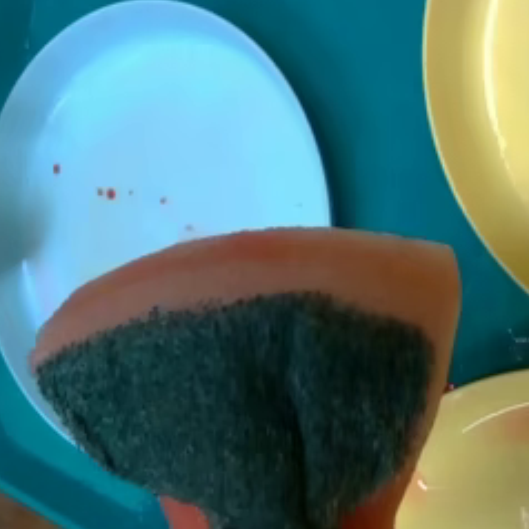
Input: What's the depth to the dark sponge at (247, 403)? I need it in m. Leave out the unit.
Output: 0.084
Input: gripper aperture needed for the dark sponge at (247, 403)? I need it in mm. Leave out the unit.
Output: 37
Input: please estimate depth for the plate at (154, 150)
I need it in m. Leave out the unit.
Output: 0.301
